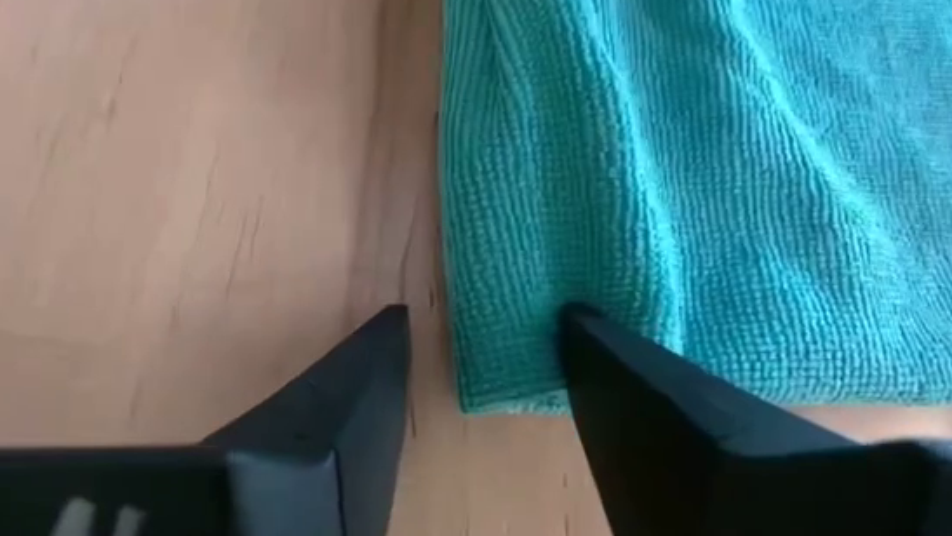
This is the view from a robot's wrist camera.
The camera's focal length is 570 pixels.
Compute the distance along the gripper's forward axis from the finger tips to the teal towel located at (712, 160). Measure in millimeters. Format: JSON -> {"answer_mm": 22}
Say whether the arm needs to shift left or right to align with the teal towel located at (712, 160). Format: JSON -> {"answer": "right"}
